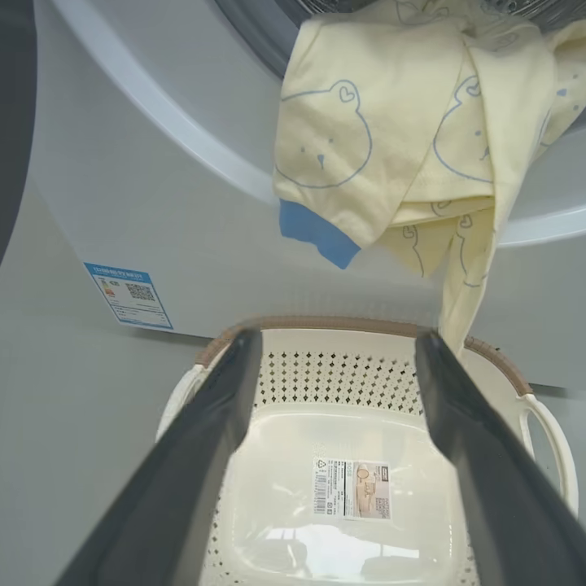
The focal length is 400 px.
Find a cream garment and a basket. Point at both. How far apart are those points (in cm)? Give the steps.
Cream garment: pixel (434, 92), depth ~ 23.2 cm
Basket: pixel (340, 513), depth ~ 38.9 cm
Gap in the image plane ~ 34.0 cm
Depth gap = 38.9 - 23.2 = 15.7 cm
Total distance = sqrt(gap in the image plane**2 + depth gap**2) = sqrt(34.0**2 + 15.7**2) = 37.4 cm
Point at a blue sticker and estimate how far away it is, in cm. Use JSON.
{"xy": [127, 290], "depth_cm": 42.4}
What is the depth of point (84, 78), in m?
0.24
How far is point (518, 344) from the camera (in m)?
0.42
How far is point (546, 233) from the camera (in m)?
0.30
